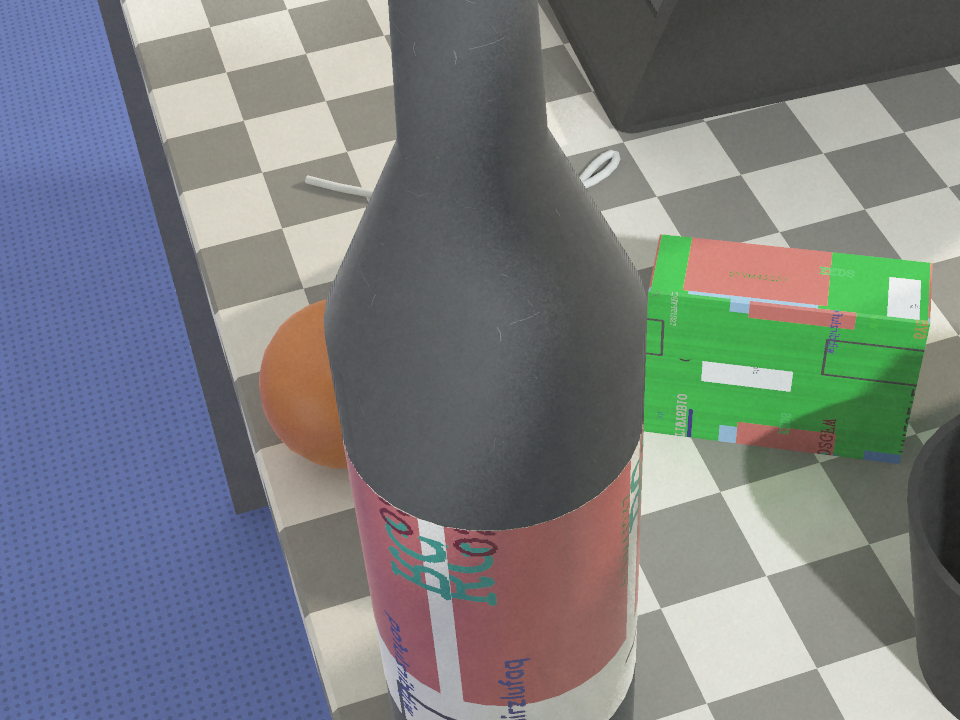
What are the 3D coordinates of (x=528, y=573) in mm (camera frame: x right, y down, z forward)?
(12, 52, 391)

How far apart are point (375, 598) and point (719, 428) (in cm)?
18.8

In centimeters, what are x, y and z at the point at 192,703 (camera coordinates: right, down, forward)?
(-23.8, 28.5, 133.2)

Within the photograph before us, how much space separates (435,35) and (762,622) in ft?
0.95

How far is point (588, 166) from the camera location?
2.260 ft

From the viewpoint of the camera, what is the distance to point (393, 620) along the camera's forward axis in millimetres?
429

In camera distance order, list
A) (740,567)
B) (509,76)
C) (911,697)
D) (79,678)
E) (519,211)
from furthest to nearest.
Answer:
(79,678)
(740,567)
(911,697)
(519,211)
(509,76)

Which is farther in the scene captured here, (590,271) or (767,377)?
(767,377)

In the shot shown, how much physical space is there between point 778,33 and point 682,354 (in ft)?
0.52

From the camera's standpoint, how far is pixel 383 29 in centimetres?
77.0

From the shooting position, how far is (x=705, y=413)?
0.58 meters

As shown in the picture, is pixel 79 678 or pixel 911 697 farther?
pixel 79 678

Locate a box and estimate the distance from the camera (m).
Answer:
(784, 346), 0.542 m

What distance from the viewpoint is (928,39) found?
0.69 meters

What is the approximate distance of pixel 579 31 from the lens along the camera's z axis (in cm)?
74.0

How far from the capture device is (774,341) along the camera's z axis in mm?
542

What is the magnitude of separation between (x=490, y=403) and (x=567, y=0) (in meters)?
0.45

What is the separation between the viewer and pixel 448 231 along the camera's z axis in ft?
1.09
